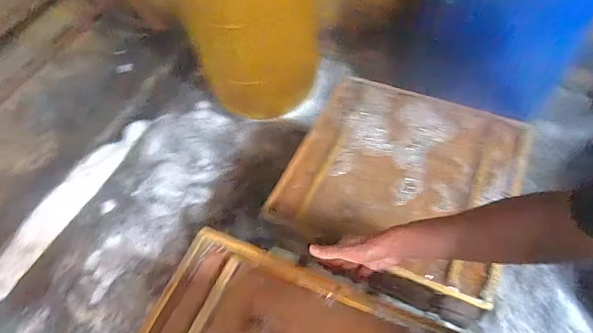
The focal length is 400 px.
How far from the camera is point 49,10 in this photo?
239.3cm

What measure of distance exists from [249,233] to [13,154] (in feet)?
4.74

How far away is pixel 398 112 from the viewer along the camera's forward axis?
116.7cm

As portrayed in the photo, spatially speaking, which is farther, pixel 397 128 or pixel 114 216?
pixel 114 216

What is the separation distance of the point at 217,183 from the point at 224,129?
0.44m

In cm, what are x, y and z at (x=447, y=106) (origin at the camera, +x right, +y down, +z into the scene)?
(44.5, -17.7, 117.1)

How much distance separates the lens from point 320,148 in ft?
3.65

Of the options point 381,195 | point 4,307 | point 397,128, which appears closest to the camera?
point 381,195

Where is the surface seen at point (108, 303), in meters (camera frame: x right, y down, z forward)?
(-0.781, 0.568, 1.646)

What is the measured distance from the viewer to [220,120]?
2.16 metres

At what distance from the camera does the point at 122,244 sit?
1.84 m

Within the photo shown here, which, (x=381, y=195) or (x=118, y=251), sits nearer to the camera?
(x=381, y=195)

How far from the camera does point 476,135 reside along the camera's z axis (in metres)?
1.09

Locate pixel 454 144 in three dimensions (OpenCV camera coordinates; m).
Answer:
(0.432, -0.061, 1.084)

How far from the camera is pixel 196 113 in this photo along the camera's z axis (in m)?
2.18

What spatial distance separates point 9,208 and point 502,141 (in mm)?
2410

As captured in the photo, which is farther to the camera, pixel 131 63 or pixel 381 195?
pixel 131 63

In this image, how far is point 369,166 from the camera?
106.3cm

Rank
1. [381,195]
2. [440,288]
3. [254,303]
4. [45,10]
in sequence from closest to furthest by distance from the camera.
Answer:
[254,303] < [440,288] < [381,195] < [45,10]

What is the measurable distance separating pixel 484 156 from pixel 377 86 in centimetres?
37.7

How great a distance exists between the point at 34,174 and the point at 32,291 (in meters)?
0.81

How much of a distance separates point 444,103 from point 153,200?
1.43 meters

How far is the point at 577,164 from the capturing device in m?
1.67
